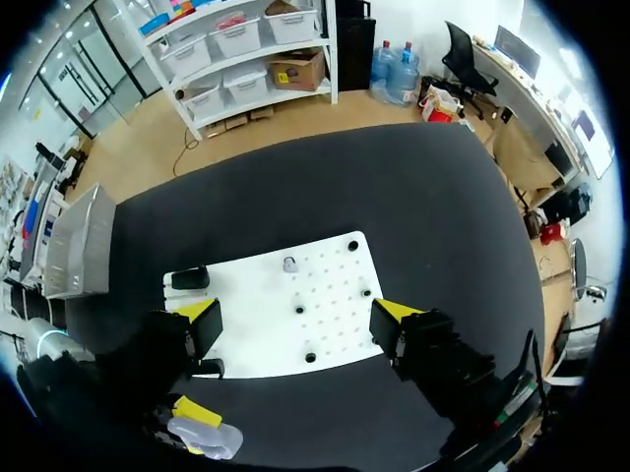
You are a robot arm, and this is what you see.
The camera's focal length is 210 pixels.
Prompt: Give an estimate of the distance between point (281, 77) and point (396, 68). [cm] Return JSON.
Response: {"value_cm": 86.8}

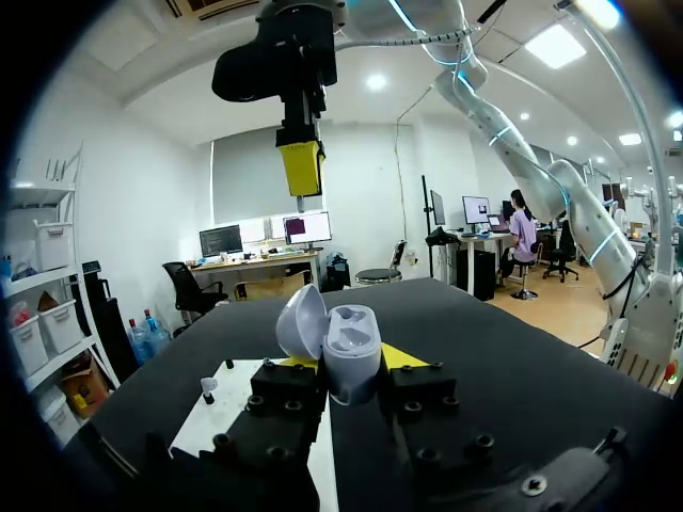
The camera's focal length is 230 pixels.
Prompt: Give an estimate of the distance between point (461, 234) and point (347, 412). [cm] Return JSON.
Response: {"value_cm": 246.0}

